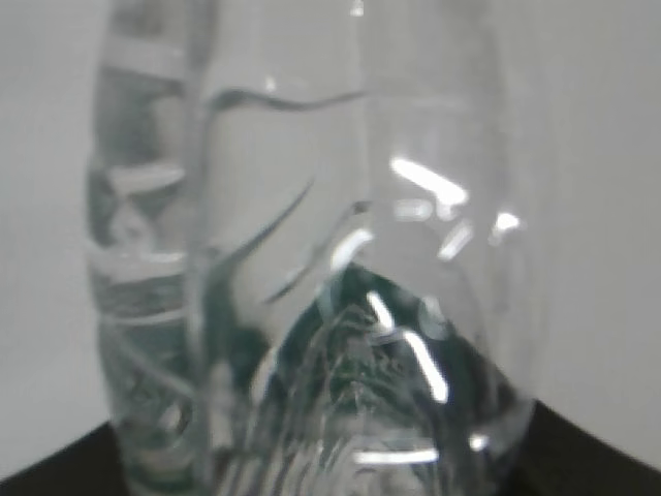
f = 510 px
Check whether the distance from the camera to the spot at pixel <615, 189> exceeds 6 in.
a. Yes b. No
a
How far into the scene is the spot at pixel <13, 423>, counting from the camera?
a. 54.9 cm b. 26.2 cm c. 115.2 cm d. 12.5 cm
b
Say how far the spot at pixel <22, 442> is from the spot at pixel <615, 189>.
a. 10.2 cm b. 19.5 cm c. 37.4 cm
c
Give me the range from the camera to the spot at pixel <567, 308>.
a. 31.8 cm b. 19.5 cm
a
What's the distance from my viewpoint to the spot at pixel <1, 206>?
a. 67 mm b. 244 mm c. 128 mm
b
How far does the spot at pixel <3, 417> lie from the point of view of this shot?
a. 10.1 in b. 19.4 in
a
